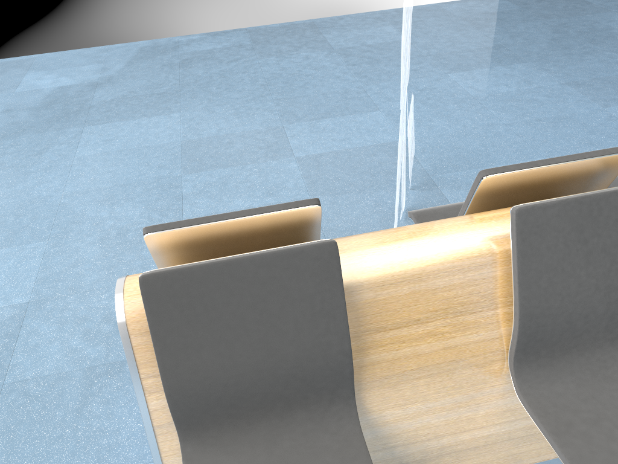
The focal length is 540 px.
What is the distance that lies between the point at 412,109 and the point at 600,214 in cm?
146

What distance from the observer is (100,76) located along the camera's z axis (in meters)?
4.99

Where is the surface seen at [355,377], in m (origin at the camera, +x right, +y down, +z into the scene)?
(0.13, 0.41, 1.52)

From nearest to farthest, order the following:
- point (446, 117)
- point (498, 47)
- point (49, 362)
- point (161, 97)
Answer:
point (49, 362) → point (446, 117) → point (161, 97) → point (498, 47)

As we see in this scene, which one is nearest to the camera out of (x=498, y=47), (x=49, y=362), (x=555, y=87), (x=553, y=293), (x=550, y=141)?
(x=553, y=293)

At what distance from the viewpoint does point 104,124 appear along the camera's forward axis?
4134mm

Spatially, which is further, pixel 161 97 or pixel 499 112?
pixel 161 97

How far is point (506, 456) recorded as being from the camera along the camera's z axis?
1.69 meters

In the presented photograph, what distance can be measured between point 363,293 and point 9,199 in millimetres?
2778

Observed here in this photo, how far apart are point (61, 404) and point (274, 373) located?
1.15 meters

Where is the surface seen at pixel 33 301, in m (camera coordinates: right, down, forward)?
(-1.32, 0.33, 2.56)

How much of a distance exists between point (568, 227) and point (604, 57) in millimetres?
3890

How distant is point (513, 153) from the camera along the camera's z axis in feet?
11.0

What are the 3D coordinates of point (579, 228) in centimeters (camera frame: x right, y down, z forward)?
(72, -1, 143)

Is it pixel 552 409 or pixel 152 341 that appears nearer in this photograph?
pixel 152 341

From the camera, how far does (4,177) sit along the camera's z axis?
11.7 ft

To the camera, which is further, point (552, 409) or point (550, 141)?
point (550, 141)

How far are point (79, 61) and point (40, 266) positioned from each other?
11.0ft

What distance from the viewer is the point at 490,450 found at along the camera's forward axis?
1670 mm

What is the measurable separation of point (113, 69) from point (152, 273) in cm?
443

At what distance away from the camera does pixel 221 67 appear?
16.3 ft

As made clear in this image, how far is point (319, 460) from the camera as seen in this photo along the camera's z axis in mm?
1412

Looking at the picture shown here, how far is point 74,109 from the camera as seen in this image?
14.5 feet
